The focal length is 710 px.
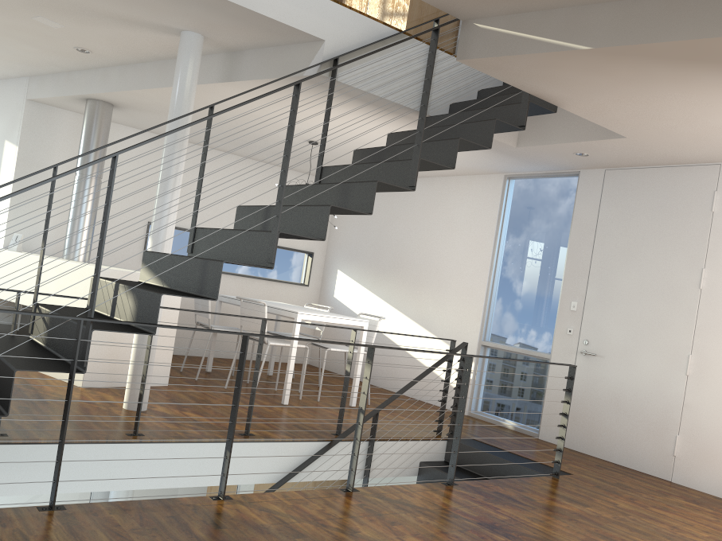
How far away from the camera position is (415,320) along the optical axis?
703 cm

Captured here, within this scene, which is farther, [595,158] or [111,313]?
[595,158]

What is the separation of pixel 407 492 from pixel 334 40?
2643 millimetres

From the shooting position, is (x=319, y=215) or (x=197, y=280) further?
(x=319, y=215)

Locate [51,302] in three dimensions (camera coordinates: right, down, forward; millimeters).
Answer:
(-2288, 238, 5172)

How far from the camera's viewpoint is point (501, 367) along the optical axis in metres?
6.22

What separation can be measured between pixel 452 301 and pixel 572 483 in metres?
2.61

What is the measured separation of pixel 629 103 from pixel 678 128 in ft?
1.75

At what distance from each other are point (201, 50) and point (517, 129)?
6.71ft

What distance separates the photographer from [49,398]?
4.36 m

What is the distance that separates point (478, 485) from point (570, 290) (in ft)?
7.55

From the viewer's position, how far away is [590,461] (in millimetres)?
5056

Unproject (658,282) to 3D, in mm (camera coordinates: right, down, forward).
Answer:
(2126, 84, 5076)

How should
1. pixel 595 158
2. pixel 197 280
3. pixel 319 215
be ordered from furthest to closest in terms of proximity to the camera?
pixel 595 158
pixel 319 215
pixel 197 280

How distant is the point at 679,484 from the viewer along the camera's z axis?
187 inches

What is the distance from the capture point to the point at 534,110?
4.16 metres

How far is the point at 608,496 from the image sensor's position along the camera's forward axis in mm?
4102

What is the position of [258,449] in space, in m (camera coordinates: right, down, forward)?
(-0.61, 1.06, 4.16)

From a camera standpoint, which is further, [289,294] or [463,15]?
[289,294]

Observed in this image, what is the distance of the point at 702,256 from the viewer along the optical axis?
4.86 metres

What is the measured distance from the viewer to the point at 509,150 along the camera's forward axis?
546cm

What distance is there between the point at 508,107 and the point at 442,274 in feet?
9.38

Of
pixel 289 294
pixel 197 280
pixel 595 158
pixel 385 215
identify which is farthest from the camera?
pixel 289 294
